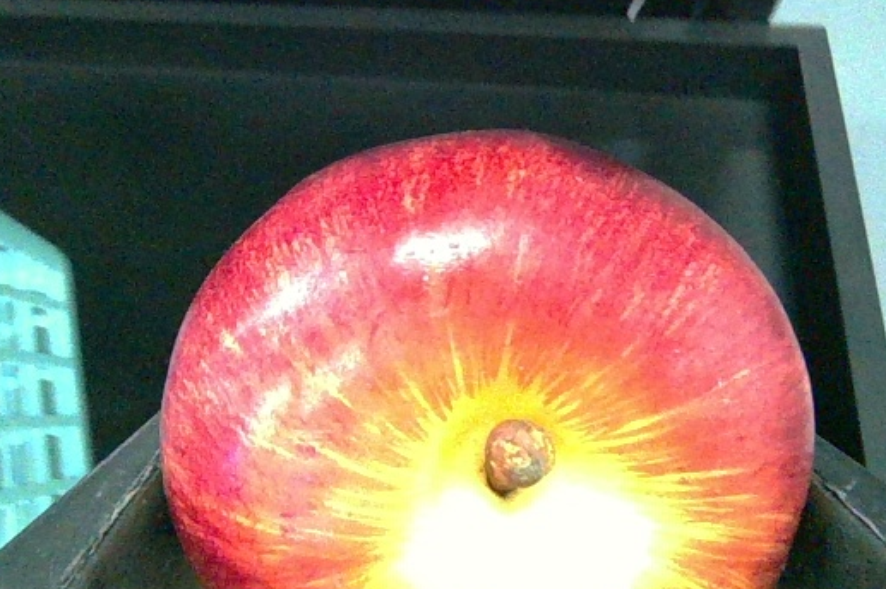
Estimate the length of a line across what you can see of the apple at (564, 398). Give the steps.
Actual size ≈ 6.7 cm
Edge pixels: (165, 398), (809, 398)
Size in pixels = 809 - 165 = 644 px
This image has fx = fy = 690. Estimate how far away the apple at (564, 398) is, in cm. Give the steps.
Distance = focal length · actual size / size in pixels = 690 · 6.7 / 644 = 7.2 cm
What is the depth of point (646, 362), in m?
0.064
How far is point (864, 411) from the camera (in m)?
0.419
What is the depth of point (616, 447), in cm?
6.5
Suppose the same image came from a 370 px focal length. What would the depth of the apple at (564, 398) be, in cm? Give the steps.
Distance = focal length · actual size / size in pixels = 370 · 6.7 / 644 = 3.8 cm
